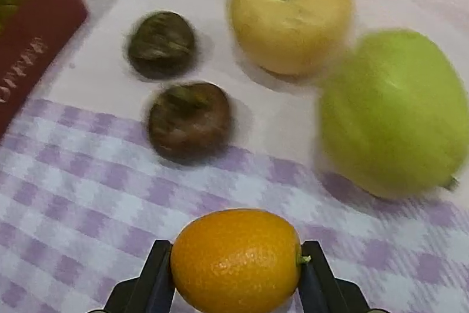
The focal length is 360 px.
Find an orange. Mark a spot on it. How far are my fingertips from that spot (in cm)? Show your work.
Where the fingertips would meet: at (238, 259), depth ≈ 12.9 cm
Orange: at (235, 262), depth ≈ 9.9 cm
Ahead = object depth − fingertip depth = 9.9 − 12.9 = -3.0 cm
Right of the fingertips ≈ -0.1 cm
Down from the fingertips ≈ -0.8 cm
Distance = √(ahead² + right² + down²) = √((-3.0)² + (-0.1)² + (-0.8)²) = 3.1 cm
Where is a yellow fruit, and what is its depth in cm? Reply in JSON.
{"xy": [288, 4], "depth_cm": 16.0}
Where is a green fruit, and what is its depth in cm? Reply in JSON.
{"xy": [395, 118], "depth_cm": 11.0}
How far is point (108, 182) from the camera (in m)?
0.174
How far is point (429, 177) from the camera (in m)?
0.117
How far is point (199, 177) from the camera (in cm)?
17.0
